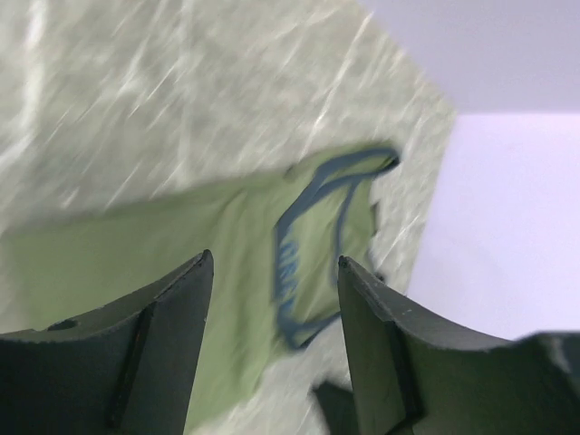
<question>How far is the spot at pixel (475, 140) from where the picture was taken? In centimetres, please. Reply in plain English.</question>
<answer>Seen from the camera, the spot at pixel (475, 140) lies at a depth of 66.9 centimetres.</answer>
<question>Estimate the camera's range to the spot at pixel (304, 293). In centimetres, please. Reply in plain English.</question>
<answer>The camera is separated from the spot at pixel (304, 293) by 46.1 centimetres.</answer>
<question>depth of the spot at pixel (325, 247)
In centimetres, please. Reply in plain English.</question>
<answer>The spot at pixel (325, 247) lies at roughly 47.4 centimetres from the camera.</answer>
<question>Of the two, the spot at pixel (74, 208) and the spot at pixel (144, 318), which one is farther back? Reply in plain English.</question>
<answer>Of the two, the spot at pixel (74, 208) and the spot at pixel (144, 318), the farther is the spot at pixel (74, 208).</answer>
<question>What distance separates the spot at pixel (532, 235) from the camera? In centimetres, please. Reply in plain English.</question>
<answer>The distance between the lens and the spot at pixel (532, 235) is 58.3 centimetres.</answer>
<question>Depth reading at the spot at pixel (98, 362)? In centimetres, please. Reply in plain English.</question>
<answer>The depth at the spot at pixel (98, 362) is 6.2 centimetres.</answer>
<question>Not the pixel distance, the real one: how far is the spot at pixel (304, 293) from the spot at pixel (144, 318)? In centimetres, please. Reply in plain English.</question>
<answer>The real-world distance between the spot at pixel (304, 293) and the spot at pixel (144, 318) is approximately 38.9 centimetres.</answer>
